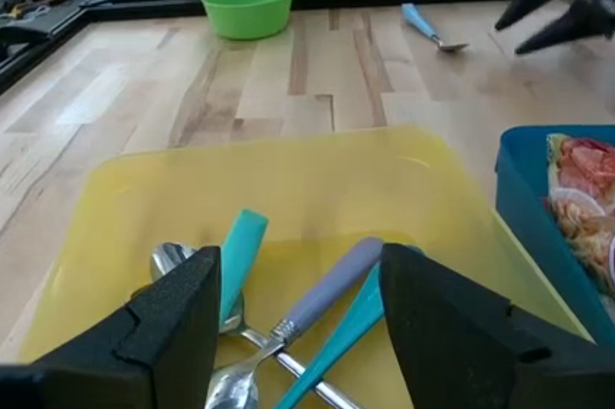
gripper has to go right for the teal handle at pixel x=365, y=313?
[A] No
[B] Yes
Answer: B
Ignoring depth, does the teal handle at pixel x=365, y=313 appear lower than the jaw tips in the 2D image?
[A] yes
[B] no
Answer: A
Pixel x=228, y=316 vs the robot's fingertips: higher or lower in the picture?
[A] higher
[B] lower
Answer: B
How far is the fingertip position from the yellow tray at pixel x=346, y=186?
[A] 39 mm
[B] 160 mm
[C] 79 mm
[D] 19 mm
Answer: B
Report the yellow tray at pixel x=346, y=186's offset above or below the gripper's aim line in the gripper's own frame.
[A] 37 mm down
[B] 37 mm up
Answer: A
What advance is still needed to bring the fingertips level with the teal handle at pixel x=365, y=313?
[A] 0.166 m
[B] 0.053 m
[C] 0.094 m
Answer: C
